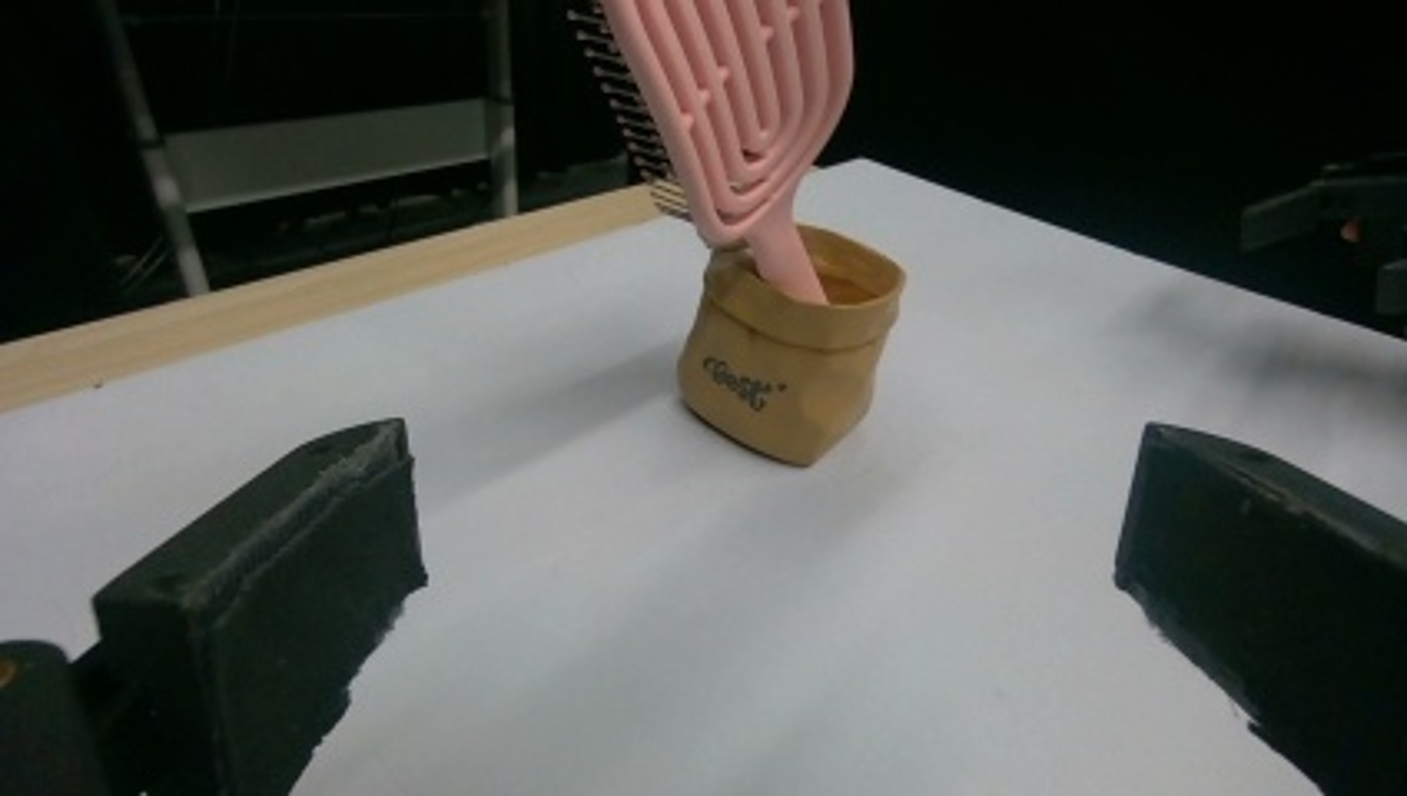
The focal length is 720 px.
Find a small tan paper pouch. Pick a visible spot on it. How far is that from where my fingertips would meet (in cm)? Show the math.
Where the fingertips would meet: pixel (764, 446), depth ≈ 11.4 cm
Small tan paper pouch: pixel (791, 353), depth ≈ 27.1 cm
Ahead = object depth - fingertip depth = 27.1 - 11.4 = 15.7 cm
Right of the fingertips ≈ 2.3 cm
Down from the fingertips ≈ -2.4 cm
Distance = sqrt(ahead^2 + right^2 + down^2) = sqrt(15.7^2 + 2.3^2 + (-2.4)^2) = 16.0 cm
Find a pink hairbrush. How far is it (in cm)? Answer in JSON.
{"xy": [731, 101], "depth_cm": 20.0}
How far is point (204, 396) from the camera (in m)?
0.296
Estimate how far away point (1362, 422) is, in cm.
38.7
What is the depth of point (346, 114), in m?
1.541
